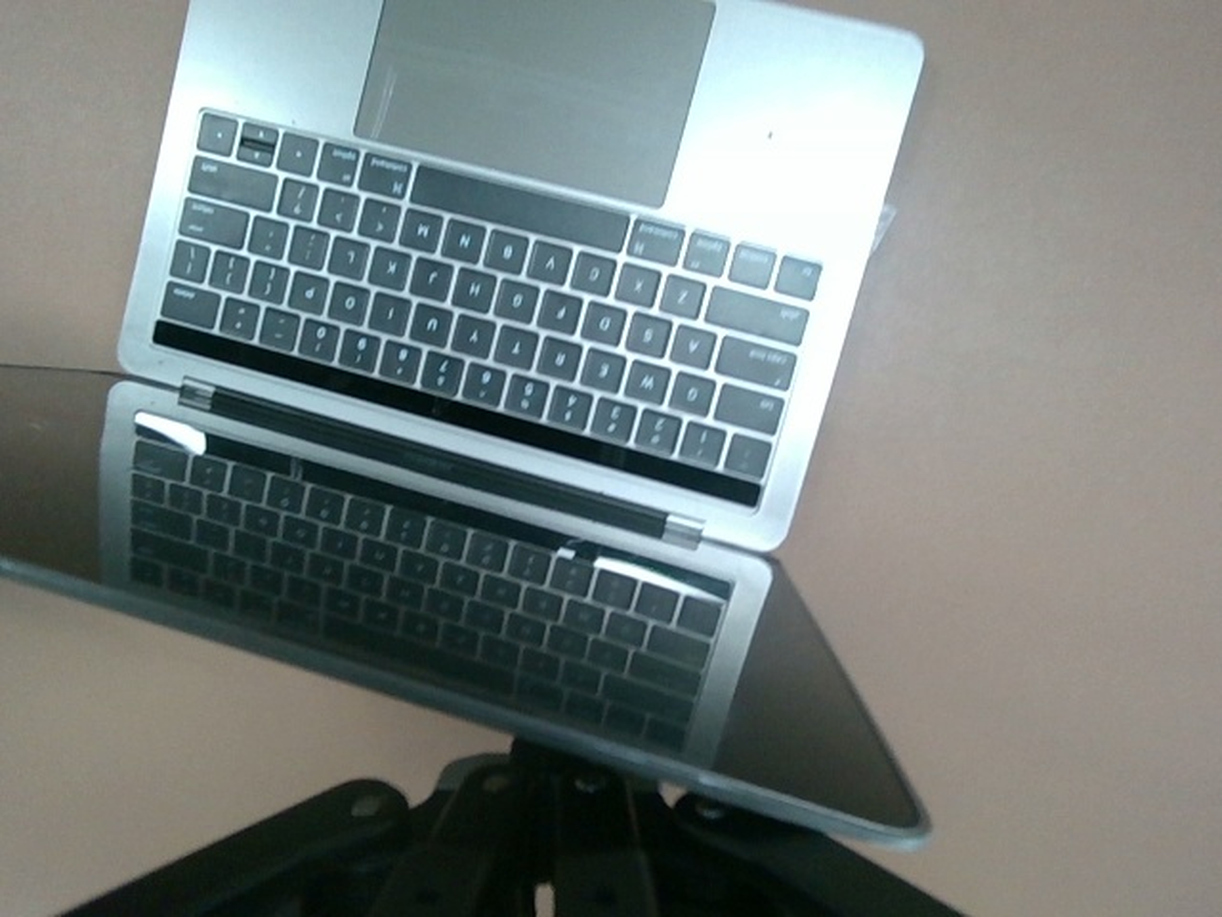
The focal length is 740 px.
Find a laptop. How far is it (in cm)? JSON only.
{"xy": [545, 239], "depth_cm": 30.5}
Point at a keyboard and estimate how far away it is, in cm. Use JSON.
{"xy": [617, 339], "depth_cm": 30.5}
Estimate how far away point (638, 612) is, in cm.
18.5
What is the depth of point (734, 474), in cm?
30.3
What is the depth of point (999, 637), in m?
0.304
